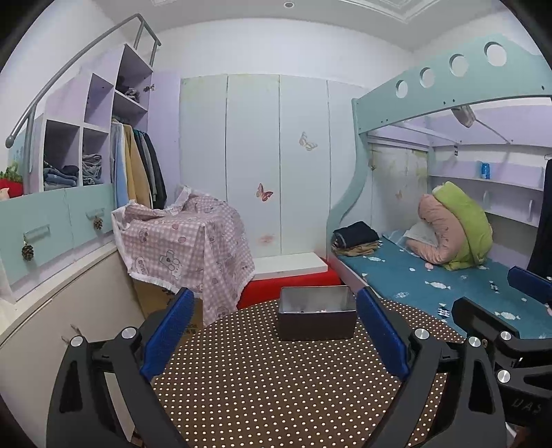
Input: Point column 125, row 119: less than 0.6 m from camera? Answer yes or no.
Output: no
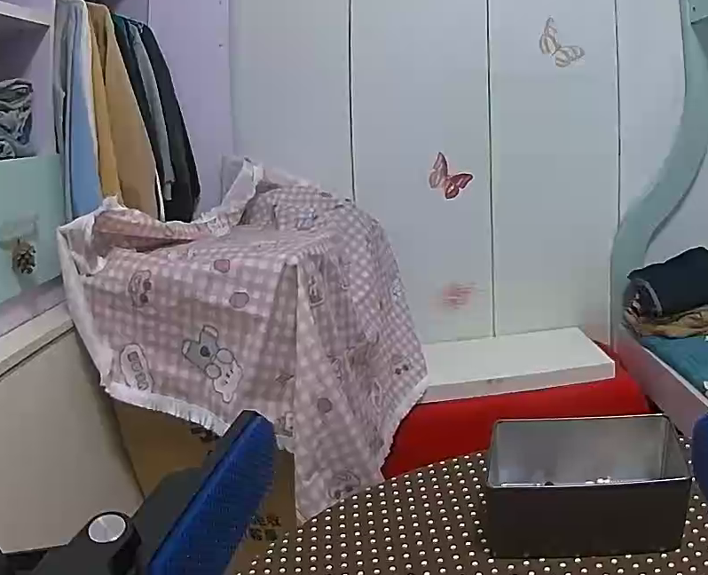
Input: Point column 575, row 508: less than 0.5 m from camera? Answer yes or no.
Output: yes
